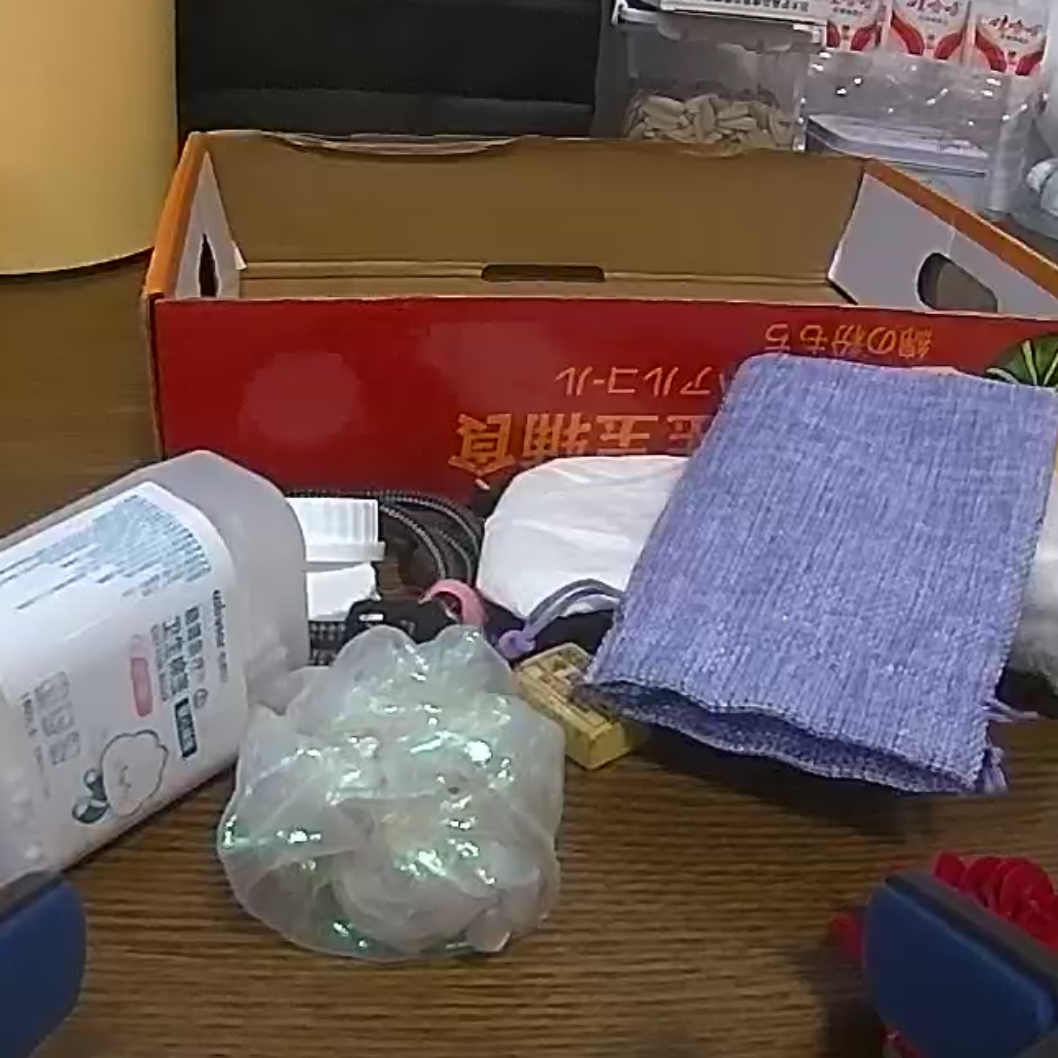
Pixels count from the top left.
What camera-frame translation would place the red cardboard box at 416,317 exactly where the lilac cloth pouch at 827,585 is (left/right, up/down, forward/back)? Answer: Right: 3.8 inches; down: 2.9 inches; back: 2.4 inches
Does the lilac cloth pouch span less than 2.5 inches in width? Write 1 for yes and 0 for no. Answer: 0
